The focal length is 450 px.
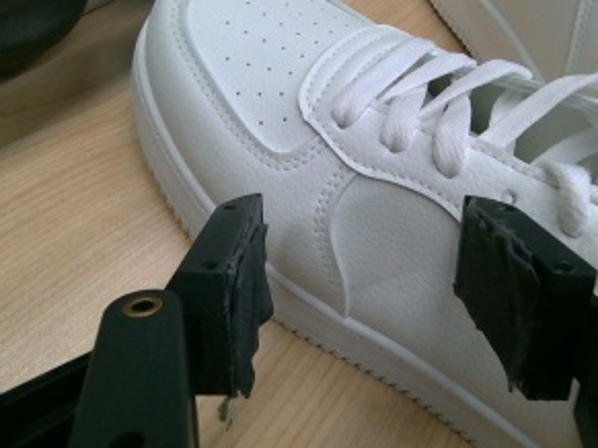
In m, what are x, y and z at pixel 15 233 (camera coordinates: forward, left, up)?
(0.158, 0.098, -0.003)

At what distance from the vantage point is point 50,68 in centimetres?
19.0

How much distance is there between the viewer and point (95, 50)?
0.199 metres

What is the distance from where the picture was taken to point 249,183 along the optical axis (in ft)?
0.449

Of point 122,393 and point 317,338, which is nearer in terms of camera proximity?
point 122,393

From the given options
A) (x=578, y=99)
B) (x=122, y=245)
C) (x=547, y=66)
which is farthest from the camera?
(x=547, y=66)

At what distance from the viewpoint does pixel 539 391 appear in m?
0.076

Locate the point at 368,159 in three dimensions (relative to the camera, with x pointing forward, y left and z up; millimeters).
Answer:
(123, -20, 18)

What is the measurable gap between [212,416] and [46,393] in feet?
0.290

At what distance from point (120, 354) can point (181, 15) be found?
12.3cm

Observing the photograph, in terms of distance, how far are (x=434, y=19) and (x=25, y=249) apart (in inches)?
9.84

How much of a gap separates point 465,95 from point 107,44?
159 mm

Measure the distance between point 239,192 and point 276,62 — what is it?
0.043m

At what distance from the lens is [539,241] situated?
0.252ft

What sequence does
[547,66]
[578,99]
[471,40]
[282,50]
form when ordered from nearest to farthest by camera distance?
[578,99] → [282,50] → [547,66] → [471,40]

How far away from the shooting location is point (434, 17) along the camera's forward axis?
271 mm

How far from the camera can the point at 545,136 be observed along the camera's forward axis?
12.5 cm

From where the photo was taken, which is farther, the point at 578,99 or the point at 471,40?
the point at 471,40

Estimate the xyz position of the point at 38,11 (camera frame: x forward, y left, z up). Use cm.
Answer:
(15.9, 9.1, 7.4)

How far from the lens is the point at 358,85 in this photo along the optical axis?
0.128m

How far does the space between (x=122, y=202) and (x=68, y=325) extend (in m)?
0.048

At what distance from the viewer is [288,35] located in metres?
0.146

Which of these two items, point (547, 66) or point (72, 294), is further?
point (547, 66)
